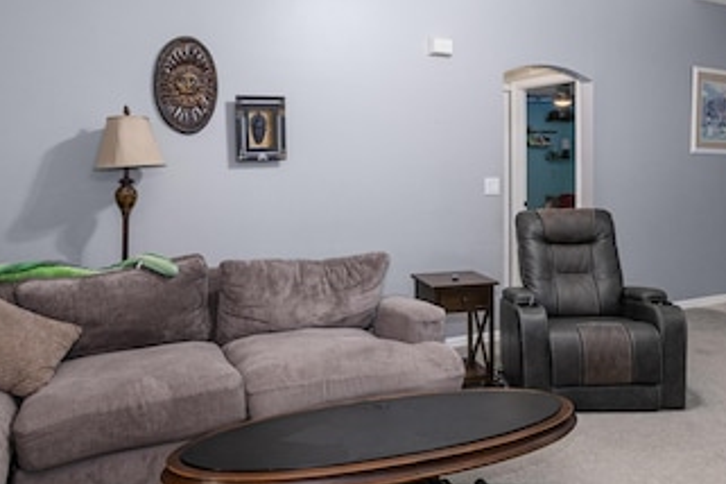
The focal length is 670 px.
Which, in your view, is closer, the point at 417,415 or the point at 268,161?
the point at 417,415

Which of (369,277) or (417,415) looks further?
(369,277)

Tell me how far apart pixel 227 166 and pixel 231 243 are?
45cm

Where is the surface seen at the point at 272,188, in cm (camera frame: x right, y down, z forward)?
(-53, -33, 409)

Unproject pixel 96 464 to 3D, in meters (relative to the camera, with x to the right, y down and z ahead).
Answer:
(-0.95, 0.79, 2.61)

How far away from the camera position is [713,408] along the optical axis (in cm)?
342

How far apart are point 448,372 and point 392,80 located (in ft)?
6.86

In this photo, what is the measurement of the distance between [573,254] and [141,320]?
2.38 m

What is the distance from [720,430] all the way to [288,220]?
8.58ft

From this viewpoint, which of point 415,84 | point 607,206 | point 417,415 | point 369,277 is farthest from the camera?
point 607,206

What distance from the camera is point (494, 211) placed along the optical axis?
4756 mm

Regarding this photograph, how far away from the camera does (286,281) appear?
356 centimetres

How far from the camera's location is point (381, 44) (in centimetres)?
427

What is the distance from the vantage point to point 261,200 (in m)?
4.07

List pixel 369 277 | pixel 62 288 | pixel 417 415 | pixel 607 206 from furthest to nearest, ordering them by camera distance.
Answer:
pixel 607 206
pixel 369 277
pixel 62 288
pixel 417 415

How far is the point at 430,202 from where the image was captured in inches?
180

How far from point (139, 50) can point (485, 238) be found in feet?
8.44

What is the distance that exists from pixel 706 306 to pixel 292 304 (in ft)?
13.5

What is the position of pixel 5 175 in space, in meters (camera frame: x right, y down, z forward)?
(-1.76, -0.35, 3.53)

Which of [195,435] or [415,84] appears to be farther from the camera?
[415,84]

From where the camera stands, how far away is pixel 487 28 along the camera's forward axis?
4.60 meters

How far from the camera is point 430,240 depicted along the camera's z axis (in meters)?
4.59

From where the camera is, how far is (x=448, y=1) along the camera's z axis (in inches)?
175
